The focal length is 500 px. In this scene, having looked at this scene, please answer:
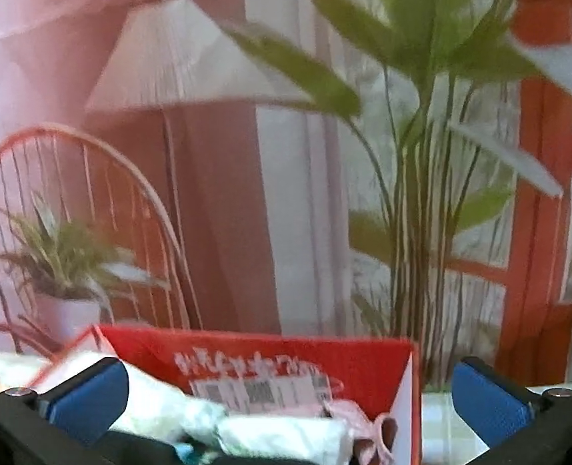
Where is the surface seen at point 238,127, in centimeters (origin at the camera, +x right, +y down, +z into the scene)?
(-5.2, -11.4, 53.4)

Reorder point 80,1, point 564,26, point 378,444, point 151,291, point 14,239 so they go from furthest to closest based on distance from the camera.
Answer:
point 14,239, point 151,291, point 80,1, point 564,26, point 378,444

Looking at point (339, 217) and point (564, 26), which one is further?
point (339, 217)

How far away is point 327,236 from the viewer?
573 millimetres

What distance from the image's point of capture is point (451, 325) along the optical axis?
0.574 metres

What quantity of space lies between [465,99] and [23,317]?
0.746 meters

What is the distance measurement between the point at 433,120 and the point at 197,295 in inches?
14.19

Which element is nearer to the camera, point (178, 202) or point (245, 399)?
point (245, 399)

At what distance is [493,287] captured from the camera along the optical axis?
53.1 centimetres

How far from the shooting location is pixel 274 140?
0.534 metres

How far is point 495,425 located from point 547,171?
437 millimetres

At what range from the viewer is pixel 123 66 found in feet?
1.776

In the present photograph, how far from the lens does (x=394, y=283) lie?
1.904ft

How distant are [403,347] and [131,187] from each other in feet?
1.259

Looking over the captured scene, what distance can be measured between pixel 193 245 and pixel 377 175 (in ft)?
0.775

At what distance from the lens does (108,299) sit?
0.658 m

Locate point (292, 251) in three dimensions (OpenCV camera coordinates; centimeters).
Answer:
(0.7, 2.3, 58.8)

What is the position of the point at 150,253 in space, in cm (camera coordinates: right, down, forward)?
(-17.3, 2.7, 61.8)

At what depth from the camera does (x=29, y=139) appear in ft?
2.048

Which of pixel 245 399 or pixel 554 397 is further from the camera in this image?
pixel 245 399

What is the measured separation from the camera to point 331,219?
0.563 m

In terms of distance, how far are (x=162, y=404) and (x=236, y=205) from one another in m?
0.273

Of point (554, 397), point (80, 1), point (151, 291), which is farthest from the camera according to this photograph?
point (151, 291)
